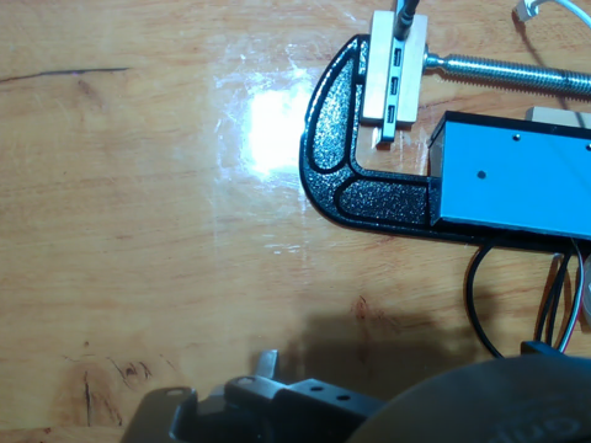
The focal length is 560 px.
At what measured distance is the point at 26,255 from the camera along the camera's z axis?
42.7cm

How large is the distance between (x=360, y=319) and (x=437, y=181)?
12.2 centimetres

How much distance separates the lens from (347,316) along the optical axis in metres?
0.425

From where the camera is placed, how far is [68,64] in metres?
0.424

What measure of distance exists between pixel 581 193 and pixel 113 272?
33.8cm

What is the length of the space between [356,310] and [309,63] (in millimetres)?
191

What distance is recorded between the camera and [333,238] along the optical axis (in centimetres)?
42.4

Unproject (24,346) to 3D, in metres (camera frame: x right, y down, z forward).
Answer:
(-0.207, 0.096, 0.429)

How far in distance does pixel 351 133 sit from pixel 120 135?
0.175 m

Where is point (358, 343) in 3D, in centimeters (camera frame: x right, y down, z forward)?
(4.9, 9.4, 42.6)

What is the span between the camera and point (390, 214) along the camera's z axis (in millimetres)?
413

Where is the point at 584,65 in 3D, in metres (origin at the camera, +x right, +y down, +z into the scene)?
(0.217, -0.117, 0.420)

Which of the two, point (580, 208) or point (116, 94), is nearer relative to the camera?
point (580, 208)

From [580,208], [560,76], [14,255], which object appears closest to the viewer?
[580,208]

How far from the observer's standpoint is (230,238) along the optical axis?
42.5 cm

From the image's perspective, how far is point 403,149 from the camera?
0.423 meters

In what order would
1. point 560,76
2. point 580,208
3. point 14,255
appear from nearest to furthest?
point 580,208
point 560,76
point 14,255

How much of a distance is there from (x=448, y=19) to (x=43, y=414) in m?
0.431

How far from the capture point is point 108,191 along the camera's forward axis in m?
0.425

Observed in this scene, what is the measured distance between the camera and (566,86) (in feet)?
1.324

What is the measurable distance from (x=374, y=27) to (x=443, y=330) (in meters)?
0.230
